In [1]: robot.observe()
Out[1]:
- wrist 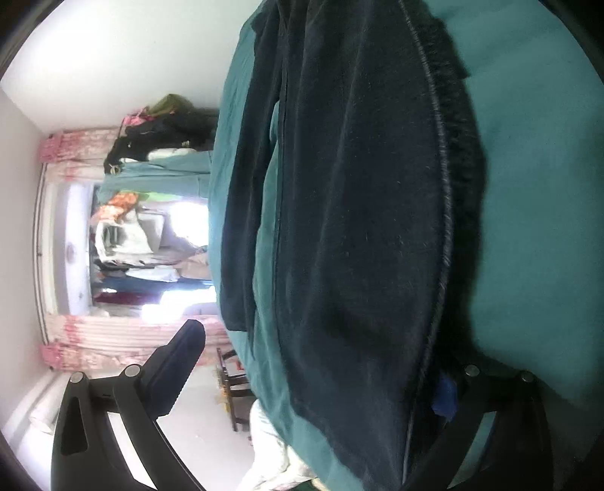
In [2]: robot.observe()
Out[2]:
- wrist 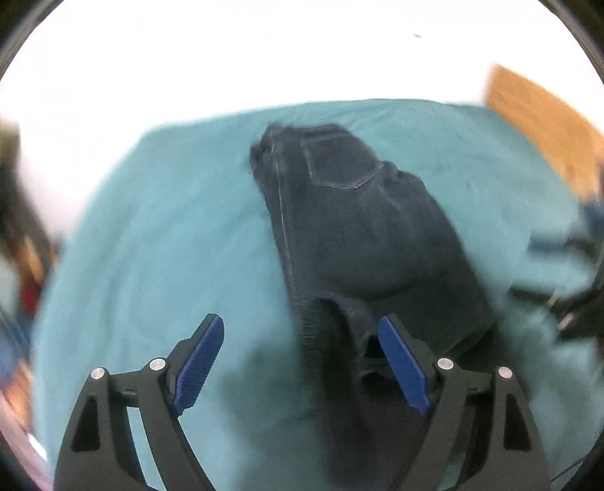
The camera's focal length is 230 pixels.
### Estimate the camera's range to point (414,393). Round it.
~7 centimetres

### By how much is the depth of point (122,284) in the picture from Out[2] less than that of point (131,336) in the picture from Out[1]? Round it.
130 centimetres

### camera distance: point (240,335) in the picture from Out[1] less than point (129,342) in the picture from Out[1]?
yes

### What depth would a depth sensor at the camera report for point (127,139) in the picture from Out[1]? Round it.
~129 centimetres

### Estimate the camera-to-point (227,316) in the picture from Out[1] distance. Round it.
~43 centimetres

